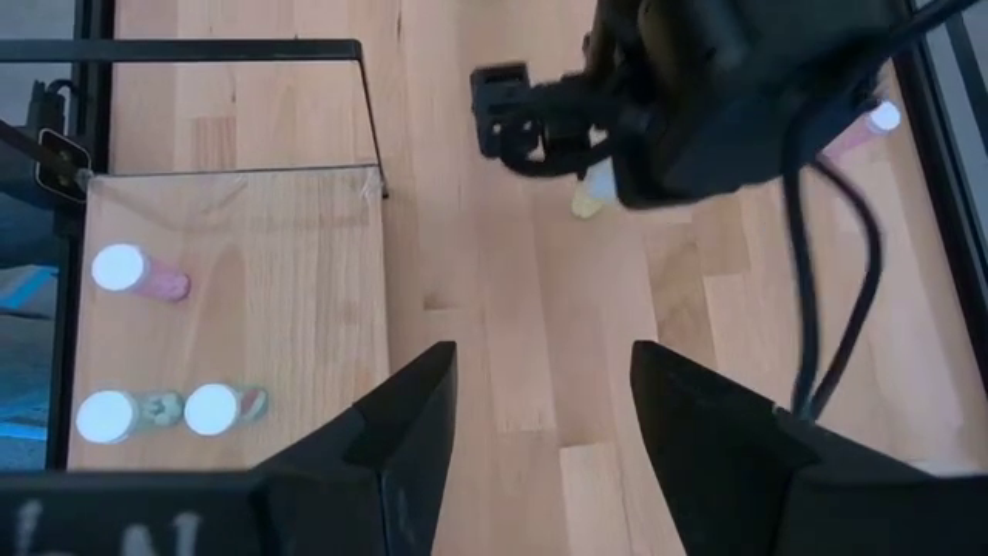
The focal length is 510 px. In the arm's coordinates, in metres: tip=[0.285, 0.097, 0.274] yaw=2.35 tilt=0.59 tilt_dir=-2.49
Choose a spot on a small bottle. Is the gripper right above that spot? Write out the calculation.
Small bottle: pixel (128, 271)
Spot straight below the gripper: (475, 381)
Offset right in the image ≈ -0.197 m
Offset up in the image ≈ 0.057 m
Image right, in the arm's axes = (cos(yaw), sin(yaw)) = (cos(2.35), sin(2.35)) = (-0.703, 0.711)
Image up, in the arm's axes = (-sin(yaw), cos(yaw)) = (-0.711, -0.703)
Move = offset right * image right + offset up * image up = -0.197 * (-0.703, 0.711) + 0.057 * (-0.711, -0.703) = (0.098, -0.180) m
Target = tip + move = (0.285, 0.097) + (0.098, -0.180) = (0.383, -0.083) m
Distance to move = sqrt(0.098^2 + (-0.180)^2) = 0.205 m
Lined up (within 0.02 m)? 0.205 >= 0.02, so no
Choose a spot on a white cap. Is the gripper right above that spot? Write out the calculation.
White cap: pixel (108, 414)
Spot straight below the gripper: (475, 381)
Offset right in the image ≈ -0.197 m
Offset up in the image ≈ -0.019 m
Image right, in the arm's axes = (cos(yaw), sin(yaw)) = (cos(2.35), sin(2.35)) = (-0.703, 0.711)
Image up, in the arm's axes = (-sin(yaw), cos(yaw)) = (-0.711, -0.703)
Move = offset right * image right + offset up * image up = -0.197 * (-0.703, 0.711) + (-0.019) * (-0.711, -0.703) = (0.152, -0.127) m
Target = tip + move = (0.285, 0.097) + (0.152, -0.127) = (0.437, -0.030) m
Distance to move = sqrt(0.152^2 + (-0.127)^2) = 0.198 m
Lined up (within 0.02 m)? 0.198 >= 0.02, so no
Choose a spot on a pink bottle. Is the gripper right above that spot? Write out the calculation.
Pink bottle: pixel (876, 124)
Spot straight below the gripper: (475, 381)
Offset right in the image ≈ 0.321 m
Offset up in the image ≈ 0.203 m
Image right, in the arm's axes = (cos(yaw), sin(yaw)) = (cos(2.35), sin(2.35)) = (-0.703, 0.711)
Image up, in the arm's axes = (-sin(yaw), cos(yaw)) = (-0.711, -0.703)
Move = offset right * image right + offset up * image up = 0.321 * (-0.703, 0.711) + 0.203 * (-0.711, -0.703) = (-0.370, 0.086) m
Target = tip + move = (0.285, 0.097) + (-0.370, 0.086) = (-0.085, 0.183) m
Distance to move = sqrt((-0.370)^2 + 0.086^2) = 0.380 m
Lined up (within 0.02 m)? 0.380 >= 0.02, so no
